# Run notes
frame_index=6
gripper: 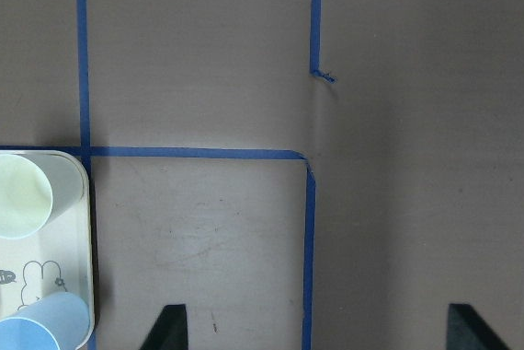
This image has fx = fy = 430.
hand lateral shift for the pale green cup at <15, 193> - left: 30.6cm
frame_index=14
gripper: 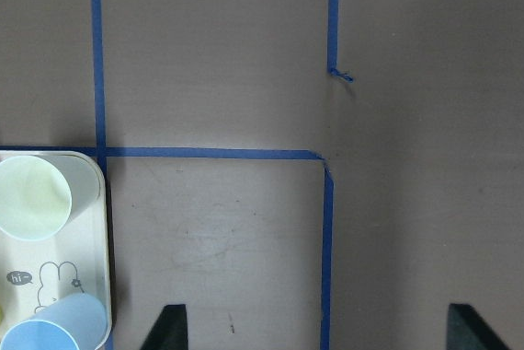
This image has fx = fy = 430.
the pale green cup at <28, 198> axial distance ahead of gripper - 27.8cm
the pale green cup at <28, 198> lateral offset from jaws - left: 28.4cm
